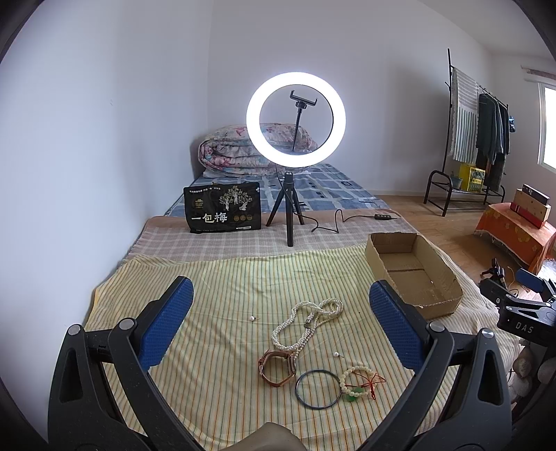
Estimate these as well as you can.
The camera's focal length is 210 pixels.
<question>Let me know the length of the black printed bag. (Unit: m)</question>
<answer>Looks like 0.233 metres.</answer>
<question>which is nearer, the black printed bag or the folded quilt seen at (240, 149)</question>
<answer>The black printed bag is closest.</answer>
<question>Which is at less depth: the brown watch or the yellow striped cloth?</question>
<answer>Looks like the brown watch.</answer>
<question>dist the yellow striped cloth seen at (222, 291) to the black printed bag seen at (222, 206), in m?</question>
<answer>Around 0.285 metres.</answer>
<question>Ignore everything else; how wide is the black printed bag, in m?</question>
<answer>I'd estimate 0.145 metres.</answer>
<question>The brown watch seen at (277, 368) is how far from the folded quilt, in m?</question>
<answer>Just about 1.173 metres.</answer>
